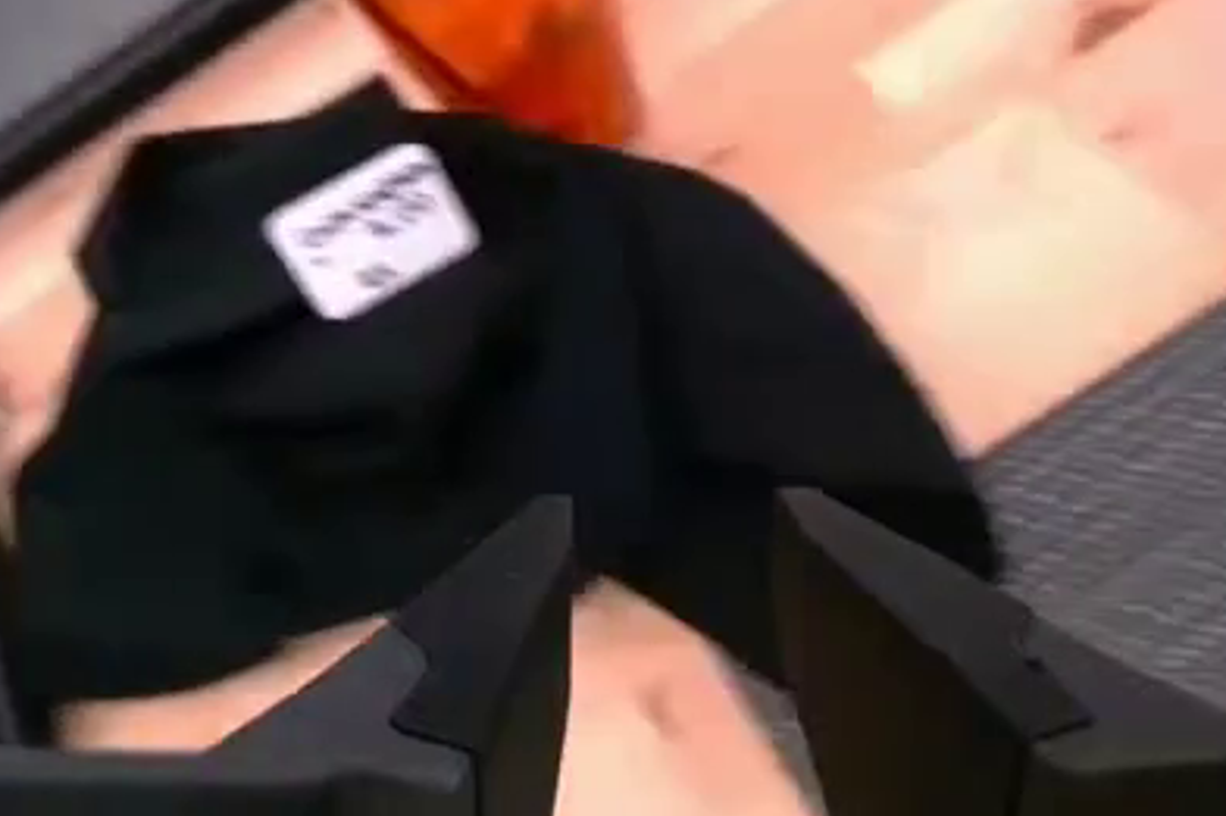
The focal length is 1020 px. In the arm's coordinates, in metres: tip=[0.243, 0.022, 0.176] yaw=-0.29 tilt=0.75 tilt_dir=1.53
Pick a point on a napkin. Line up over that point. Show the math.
Napkin: at (508, 357)
Spot straight below the gripper: (777, 676)
Gap right in the picture ≈ -0.066 m
Gap up in the picture ≈ 0.084 m
Picture right, in the arm's axes = (cos(yaw), sin(yaw)) = (cos(-0.29), sin(-0.29)) = (0.958, -0.286)
Picture up, in the arm's axes = (-sin(yaw), cos(yaw)) = (0.286, 0.958)
Move = gap right * picture right + gap up * picture up = -0.066 * (0.958, -0.286) + 0.084 * (0.286, 0.958) = (-0.039, 0.099) m
Target = tip + move = (0.243, 0.022) + (-0.039, 0.099) = (0.204, 0.121) m
Distance to move = sqrt((-0.039)^2 + 0.099^2) = 0.106 m
Lined up to begin with (within 0.02 m)? 0.106 >= 0.02, so no
